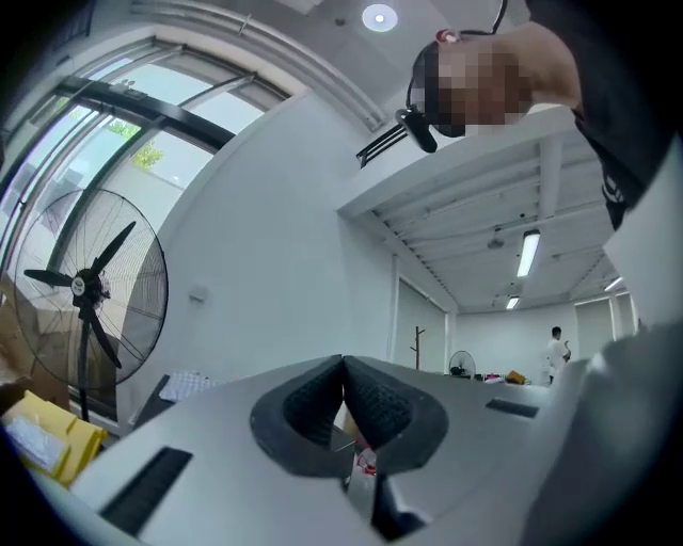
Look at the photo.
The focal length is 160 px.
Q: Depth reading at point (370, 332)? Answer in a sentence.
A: Point (370, 332) sits about 1.90m away.
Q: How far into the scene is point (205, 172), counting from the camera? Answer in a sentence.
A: The depth is 0.93m.
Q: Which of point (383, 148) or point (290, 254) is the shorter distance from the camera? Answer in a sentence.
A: Point (290, 254) is nearer.
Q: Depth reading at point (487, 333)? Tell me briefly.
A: 4.26m from the camera.
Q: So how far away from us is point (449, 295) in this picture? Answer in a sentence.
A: It's roughly 4.35m from the lens.
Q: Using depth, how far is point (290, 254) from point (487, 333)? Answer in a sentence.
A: I'd say 6.60m.
